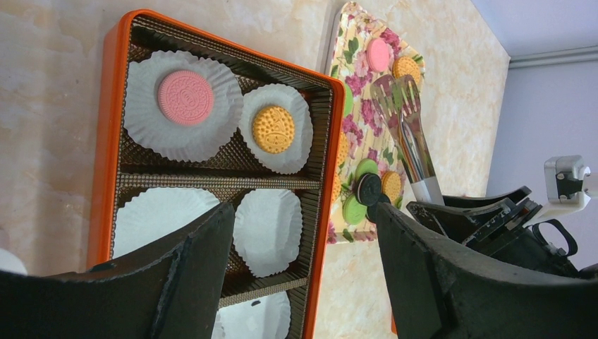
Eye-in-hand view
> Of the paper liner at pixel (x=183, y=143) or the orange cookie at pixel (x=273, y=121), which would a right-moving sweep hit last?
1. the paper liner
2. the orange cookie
2. the orange cookie
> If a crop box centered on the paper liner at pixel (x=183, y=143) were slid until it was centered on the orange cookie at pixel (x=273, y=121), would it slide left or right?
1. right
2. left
1. right
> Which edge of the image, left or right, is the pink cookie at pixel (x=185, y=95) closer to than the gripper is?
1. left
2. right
1. left
